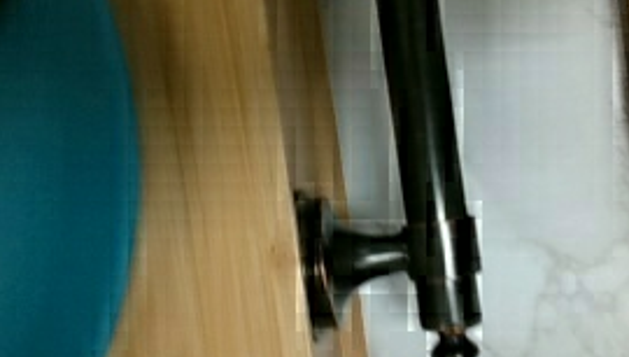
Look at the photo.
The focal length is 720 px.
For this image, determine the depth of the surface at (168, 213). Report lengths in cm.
20.5 cm

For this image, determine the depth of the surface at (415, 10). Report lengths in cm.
23.5 cm

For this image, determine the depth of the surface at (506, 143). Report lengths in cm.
31.7 cm

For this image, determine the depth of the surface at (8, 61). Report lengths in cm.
20.5 cm

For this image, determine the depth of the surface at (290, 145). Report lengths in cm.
21.5 cm

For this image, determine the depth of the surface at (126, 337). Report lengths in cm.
20.9 cm

